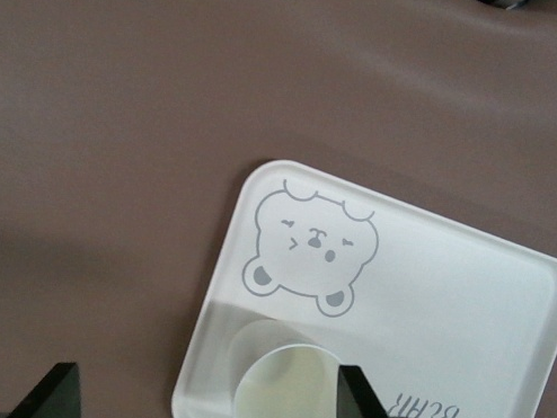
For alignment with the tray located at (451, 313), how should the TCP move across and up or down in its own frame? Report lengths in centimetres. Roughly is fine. Right 19 cm and down 3 cm.
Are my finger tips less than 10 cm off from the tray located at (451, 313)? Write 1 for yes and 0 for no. 0
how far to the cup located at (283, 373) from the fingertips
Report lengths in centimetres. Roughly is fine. About 19 cm.
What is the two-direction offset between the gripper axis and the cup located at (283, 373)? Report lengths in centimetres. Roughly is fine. Right 5 cm and down 7 cm.
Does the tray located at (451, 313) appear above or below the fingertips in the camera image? Above.
